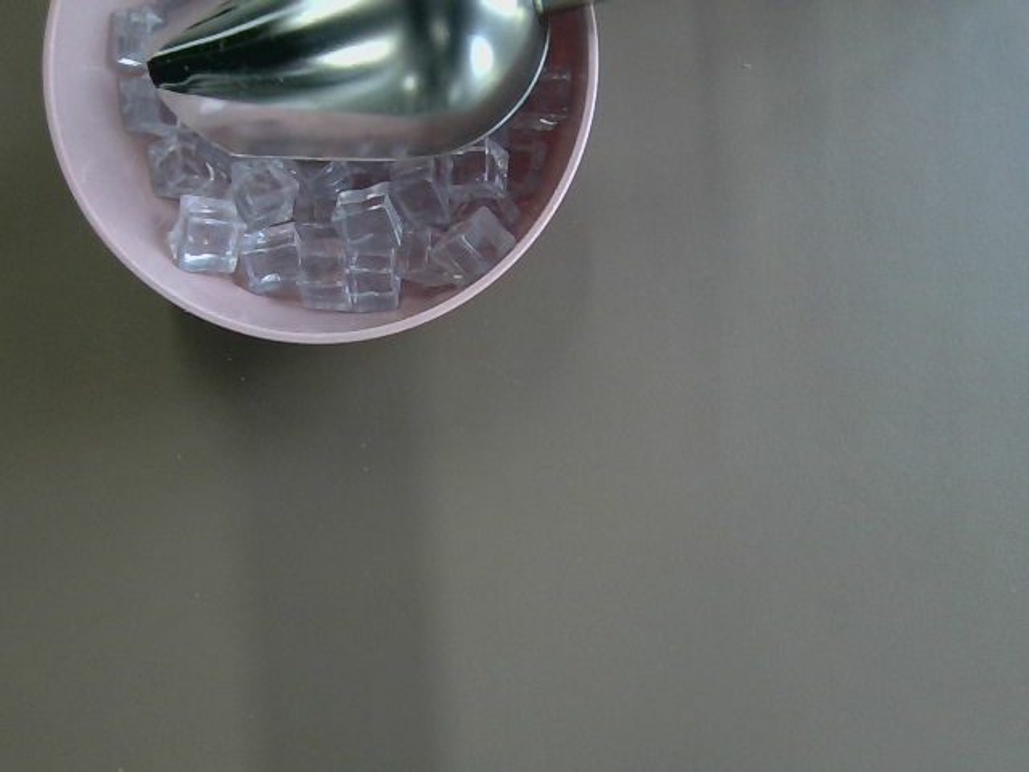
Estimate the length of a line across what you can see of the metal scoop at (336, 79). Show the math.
True size ≈ 14.3 cm
Endpoints: (153, 79), (536, 79)
Apparent size = 536 - 153 = 383 px
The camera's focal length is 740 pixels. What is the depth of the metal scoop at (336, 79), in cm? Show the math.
Distance = focal length × true size / apparent size = 740 × 14.3 / 383 = 27.6 cm
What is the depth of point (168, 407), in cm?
36.3
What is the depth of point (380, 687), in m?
0.363
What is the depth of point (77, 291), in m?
0.363
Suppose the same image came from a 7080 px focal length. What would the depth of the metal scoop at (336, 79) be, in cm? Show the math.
Distance = focal length × true size / apparent size = 7080 × 14.3 / 383 = 264.3 cm
